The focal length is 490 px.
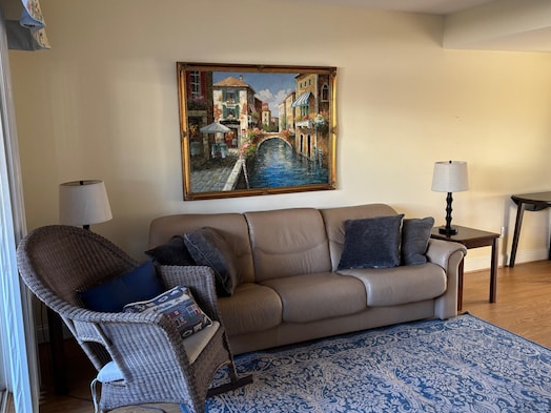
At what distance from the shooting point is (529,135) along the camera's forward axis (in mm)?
5070

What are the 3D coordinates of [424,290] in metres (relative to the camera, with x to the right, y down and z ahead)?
(1.07, 0.60, 3.51)

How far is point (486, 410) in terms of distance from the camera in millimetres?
2512

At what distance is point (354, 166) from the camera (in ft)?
14.2

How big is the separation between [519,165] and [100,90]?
4.12 m

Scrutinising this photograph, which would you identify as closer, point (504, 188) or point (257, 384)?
point (257, 384)

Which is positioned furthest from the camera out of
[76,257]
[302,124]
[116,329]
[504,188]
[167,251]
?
[504,188]

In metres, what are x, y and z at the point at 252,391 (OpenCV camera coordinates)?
(-0.13, 1.03, 2.74)

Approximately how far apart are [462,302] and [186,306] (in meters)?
2.52

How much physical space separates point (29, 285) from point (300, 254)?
2.00 m

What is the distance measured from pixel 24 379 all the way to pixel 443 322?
277 centimetres

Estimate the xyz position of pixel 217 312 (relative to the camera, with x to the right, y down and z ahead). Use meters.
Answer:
(-0.32, 0.57, 2.66)

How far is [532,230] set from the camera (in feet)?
17.4

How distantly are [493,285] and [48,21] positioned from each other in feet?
12.7

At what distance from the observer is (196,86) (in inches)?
144

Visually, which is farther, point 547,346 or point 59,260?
point 547,346

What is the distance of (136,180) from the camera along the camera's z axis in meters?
3.61

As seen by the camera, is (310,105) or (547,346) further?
(310,105)

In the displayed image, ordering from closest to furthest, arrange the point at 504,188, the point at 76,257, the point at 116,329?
1. the point at 116,329
2. the point at 76,257
3. the point at 504,188

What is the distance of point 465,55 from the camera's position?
15.1 ft

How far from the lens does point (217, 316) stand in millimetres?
2662

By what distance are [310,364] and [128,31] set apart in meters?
2.57

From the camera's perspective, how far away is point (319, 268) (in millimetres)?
3768
